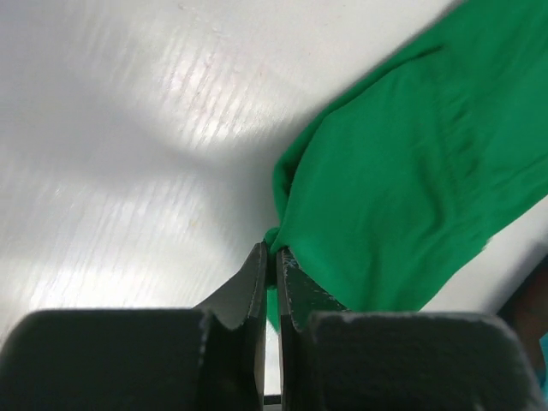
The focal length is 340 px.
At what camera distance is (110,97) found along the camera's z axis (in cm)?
13.9

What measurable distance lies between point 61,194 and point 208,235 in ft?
0.246

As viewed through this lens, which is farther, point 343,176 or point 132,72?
point 343,176

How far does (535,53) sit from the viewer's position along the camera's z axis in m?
0.224

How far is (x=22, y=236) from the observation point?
5.92 inches

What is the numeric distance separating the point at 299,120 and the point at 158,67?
75mm

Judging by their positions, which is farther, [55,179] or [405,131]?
[405,131]

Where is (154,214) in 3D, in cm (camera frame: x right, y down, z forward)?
(-5.9, 0.2, 17.2)

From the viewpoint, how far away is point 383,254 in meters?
0.262

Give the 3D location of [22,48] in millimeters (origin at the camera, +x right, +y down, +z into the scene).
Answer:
(-88, -58, 120)

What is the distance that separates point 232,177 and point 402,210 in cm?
13.9

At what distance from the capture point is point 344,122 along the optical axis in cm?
19.1

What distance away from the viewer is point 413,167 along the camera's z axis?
23.5 cm

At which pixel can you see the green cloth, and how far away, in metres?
(402, 189), 0.241 metres

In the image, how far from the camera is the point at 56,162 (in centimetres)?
14.2

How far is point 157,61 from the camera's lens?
0.139 m

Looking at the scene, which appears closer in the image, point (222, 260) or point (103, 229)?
point (103, 229)

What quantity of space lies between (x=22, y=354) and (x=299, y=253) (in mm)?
190
